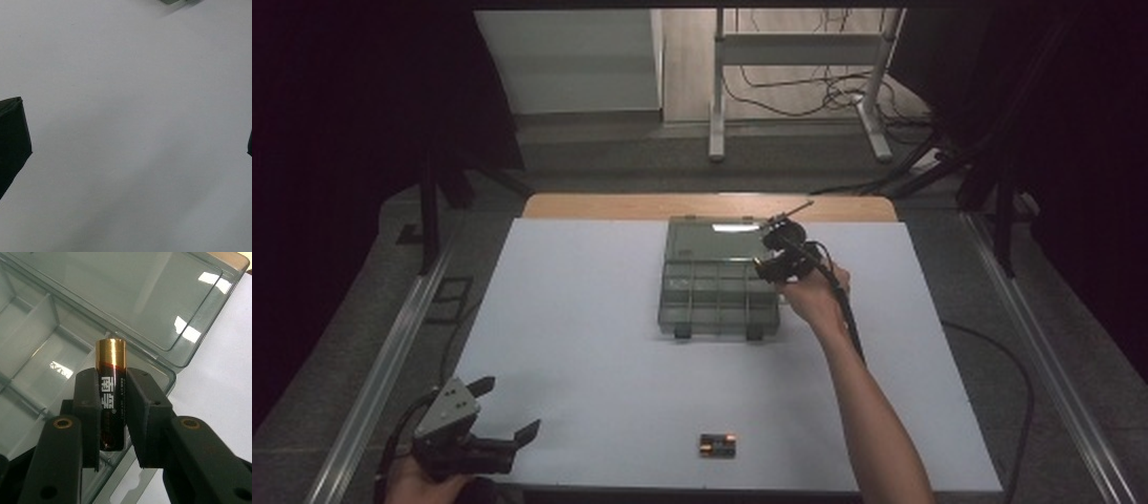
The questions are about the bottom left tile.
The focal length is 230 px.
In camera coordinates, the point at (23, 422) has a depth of 15.8 cm.
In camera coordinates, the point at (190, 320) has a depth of 19.6 cm.
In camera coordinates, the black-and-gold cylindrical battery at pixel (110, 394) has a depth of 9.9 cm.
